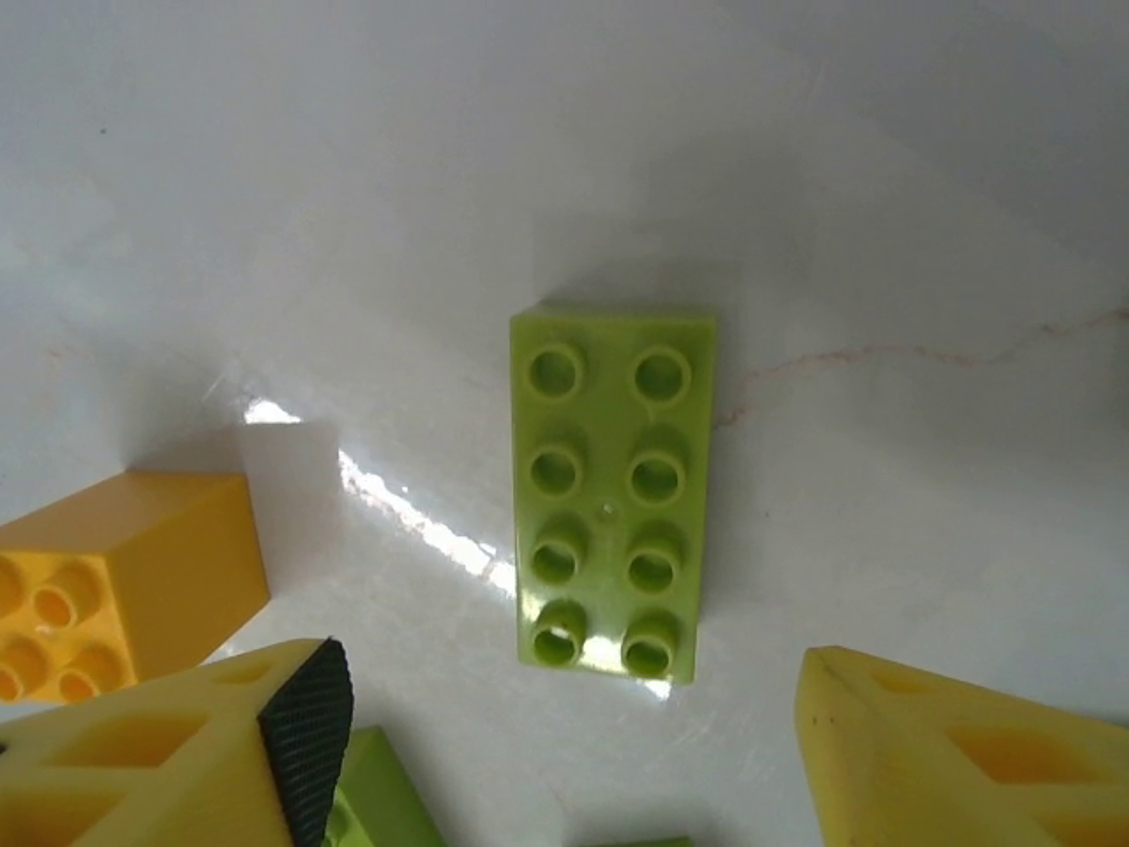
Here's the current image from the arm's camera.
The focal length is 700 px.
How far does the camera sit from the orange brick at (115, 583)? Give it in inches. Roughly 4.6 in
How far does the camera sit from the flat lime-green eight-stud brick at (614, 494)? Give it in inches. Roughly 4.5 in
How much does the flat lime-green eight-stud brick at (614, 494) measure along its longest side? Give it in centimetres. Roughly 6.4 cm
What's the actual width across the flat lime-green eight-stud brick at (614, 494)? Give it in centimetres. Roughly 3.2 cm
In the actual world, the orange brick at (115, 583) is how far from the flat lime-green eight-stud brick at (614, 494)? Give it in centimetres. Roughly 8.6 cm
